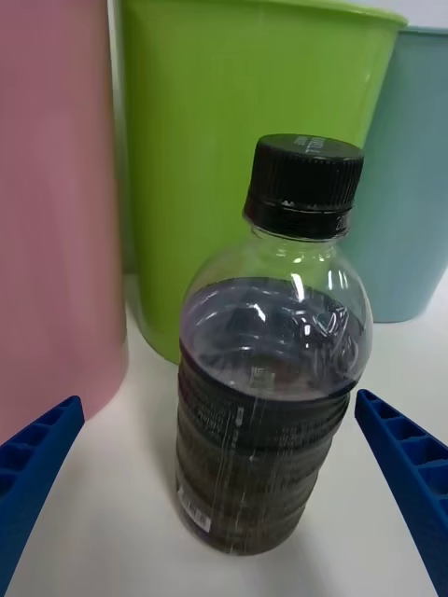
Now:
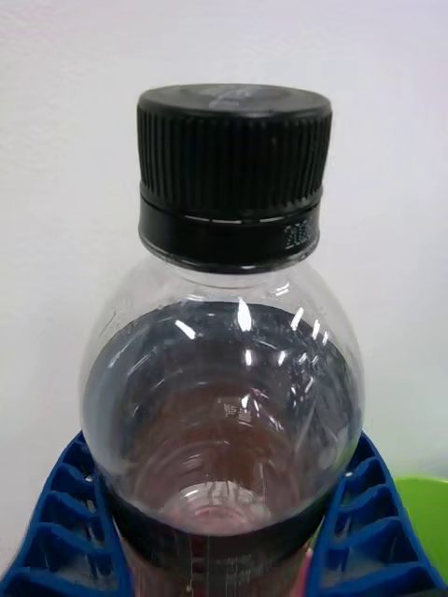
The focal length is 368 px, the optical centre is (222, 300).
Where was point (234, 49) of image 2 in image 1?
out of view
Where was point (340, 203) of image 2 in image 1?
out of view
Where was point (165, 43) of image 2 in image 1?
out of view
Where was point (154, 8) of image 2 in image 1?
out of view
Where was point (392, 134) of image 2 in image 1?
out of view
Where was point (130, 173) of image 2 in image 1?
out of view
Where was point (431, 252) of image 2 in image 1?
out of view
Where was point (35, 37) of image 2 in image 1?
out of view
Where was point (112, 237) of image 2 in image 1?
out of view
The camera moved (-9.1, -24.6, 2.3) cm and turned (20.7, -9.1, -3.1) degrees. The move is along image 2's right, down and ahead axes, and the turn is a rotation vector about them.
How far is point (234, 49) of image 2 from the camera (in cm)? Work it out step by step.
Same point in image 1: out of view, so can't triangulate
Depth ~ 22.2 cm
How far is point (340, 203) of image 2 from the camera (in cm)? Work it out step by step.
Same point in image 1: out of view, so can't triangulate
Depth ~ 24.4 cm
